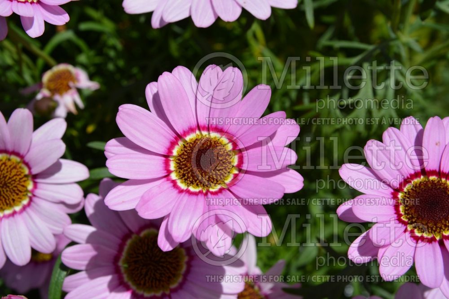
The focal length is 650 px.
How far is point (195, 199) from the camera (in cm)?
22.0
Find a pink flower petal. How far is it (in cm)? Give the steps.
Position in the image: (176, 103)
Opposite edges: (163, 73), (188, 132)
Span in pixels = sqrt((188 - 163)^2 + (132 - 73)^2) = 64 px
Physical span: about 2.2 cm
Distance from the camera = focal length * physical span / span in pixels = 650 * 2.2 / 64 = 22.3 cm
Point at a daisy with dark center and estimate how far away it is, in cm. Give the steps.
Position in the image: (203, 157)
Opposite edges: (107, 162), (294, 153)
Span in pixels = sqrt((294 - 107)^2 + (162 - 153)^2) = 187 px
Physical span: about 6.4 cm
Distance from the camera = focal length * physical span / span in pixels = 650 * 6.4 / 187 = 22.2 cm
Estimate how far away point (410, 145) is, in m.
0.224
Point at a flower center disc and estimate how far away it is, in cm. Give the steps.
Position in the image: (151, 265)
Opposite edges: (125, 249), (179, 282)
Span in pixels = sqrt((179 - 125)^2 + (282 - 249)^2) = 63 px
Physical span: about 2.4 cm
Distance from the camera = focal length * physical span / span in pixels = 650 * 2.4 / 63 = 24.8 cm
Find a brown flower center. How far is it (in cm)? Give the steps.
Position in the image: (204, 162)
Opposite edges: (174, 168), (235, 156)
Span in pixels = sqrt((235 - 174)^2 + (168 - 156)^2) = 62 px
Physical span: about 2.2 cm
Distance from the camera = focal length * physical span / span in pixels = 650 * 2.2 / 62 = 23.1 cm
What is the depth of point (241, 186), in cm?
21.8
